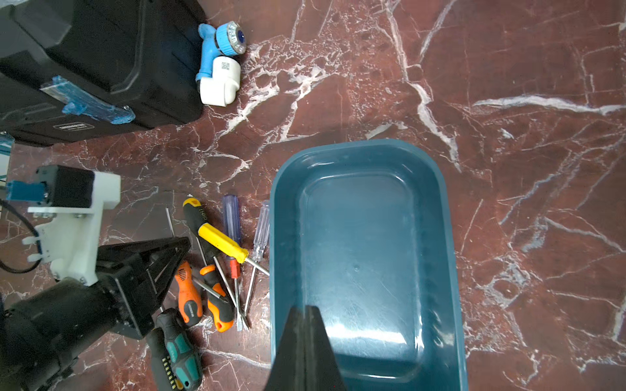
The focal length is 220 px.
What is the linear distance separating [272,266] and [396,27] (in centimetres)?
31.4

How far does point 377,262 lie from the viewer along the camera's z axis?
253 millimetres

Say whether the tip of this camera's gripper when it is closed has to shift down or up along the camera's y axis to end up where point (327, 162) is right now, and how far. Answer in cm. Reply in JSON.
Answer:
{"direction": "up", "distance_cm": 8.2}

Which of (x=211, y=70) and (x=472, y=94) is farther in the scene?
(x=211, y=70)

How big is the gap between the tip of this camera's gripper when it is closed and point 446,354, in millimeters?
179

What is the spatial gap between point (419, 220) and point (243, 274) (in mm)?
232

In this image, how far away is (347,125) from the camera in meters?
0.286

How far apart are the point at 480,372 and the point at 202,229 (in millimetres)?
338

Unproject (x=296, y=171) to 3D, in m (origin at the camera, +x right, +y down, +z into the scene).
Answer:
(-0.012, -0.022, 0.244)

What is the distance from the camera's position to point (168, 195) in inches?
13.69

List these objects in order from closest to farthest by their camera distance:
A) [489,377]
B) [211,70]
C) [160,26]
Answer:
[489,377] → [160,26] → [211,70]

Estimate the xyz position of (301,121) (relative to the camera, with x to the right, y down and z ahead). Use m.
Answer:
(-0.008, -0.092, 0.303)

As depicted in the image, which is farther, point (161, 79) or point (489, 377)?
point (161, 79)

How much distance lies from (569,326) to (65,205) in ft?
1.508

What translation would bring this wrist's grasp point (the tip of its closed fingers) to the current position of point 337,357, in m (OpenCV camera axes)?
(0.034, 0.126, 0.156)

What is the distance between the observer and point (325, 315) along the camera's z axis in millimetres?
261

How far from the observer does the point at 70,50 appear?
0.197m

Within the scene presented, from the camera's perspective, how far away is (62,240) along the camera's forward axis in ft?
0.636

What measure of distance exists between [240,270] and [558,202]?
14.43 inches

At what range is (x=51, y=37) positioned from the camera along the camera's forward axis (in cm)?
18.8

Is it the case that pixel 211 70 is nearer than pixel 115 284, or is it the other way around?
pixel 115 284

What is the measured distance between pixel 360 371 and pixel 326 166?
0.216 m

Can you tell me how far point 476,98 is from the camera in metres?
0.251

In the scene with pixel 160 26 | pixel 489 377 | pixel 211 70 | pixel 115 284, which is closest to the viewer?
pixel 115 284

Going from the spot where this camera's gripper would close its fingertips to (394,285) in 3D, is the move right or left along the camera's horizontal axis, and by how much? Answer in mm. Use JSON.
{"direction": "right", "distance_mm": 97}

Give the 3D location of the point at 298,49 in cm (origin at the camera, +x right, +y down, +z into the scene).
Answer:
(-1.3, -19.2, 31.7)

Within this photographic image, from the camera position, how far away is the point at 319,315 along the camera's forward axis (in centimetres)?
8.7
